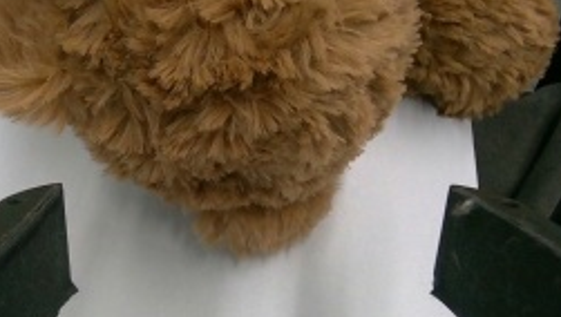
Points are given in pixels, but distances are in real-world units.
**Question:** Report the point-to-point distance between the spot at (264, 90) and the spot at (119, 18). Reply in plain English.
**Answer:** roughly 3.8 centimeters

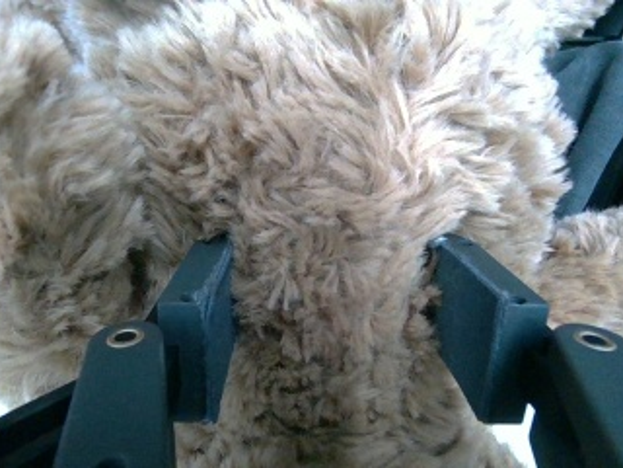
**Question:** Report the point-to-point distance between the spot at (431, 38) and the spot at (71, 244). Reply in plain English.
**Answer:** roughly 8.3 centimeters

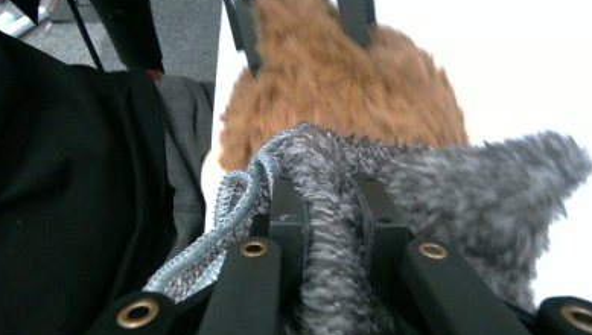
**Question:** Report the point-to-point distance between the spot at (72, 233) and the spot at (285, 163). Reply in plain English.
**Answer:** roughly 23.5 centimeters

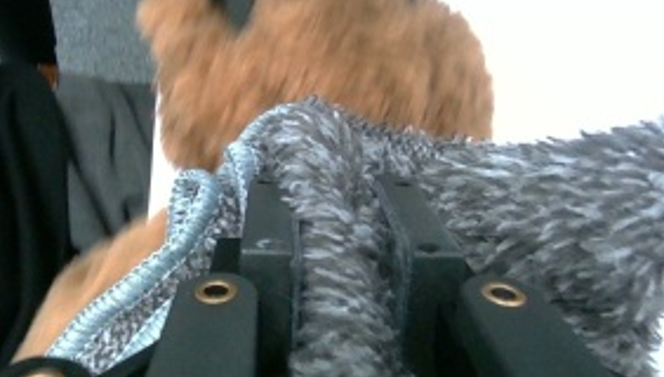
**Question:** Report the point-to-point distance between the spot at (392, 38) and the spot at (227, 22). Reply in plain English.
**Answer:** roughly 5.3 centimeters

